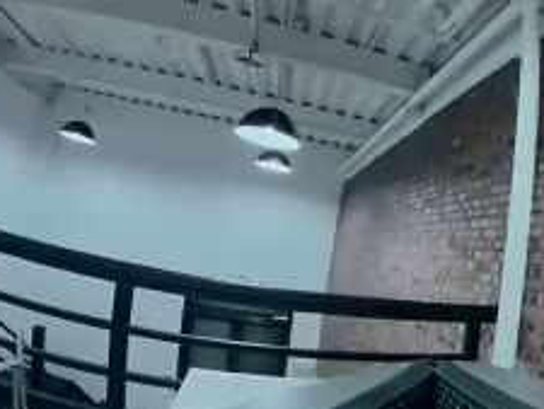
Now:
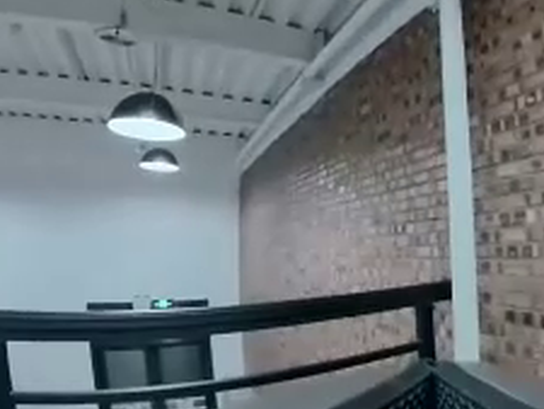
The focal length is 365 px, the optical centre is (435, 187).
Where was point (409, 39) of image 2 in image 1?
[499, 84]
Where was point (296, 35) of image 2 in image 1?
[404, 67]
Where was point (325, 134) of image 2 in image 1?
[419, 158]
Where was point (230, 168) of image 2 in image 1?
[336, 175]
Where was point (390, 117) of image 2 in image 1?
[475, 152]
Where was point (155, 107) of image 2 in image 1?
[275, 122]
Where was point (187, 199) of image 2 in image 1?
[295, 196]
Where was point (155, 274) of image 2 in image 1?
[254, 255]
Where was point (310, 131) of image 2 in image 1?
[408, 154]
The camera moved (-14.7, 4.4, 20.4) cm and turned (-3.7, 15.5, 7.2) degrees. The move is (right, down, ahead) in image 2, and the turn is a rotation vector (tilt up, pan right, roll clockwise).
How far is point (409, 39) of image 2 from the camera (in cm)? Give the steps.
Same point in image 1: (499, 84)
Lens distortion: too large to triangulate
Depth by eye ≈ 194.8 cm
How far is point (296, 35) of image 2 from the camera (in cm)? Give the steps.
Same point in image 1: (404, 67)
Lens distortion: too large to triangulate
Depth by eye ≈ 288.2 cm
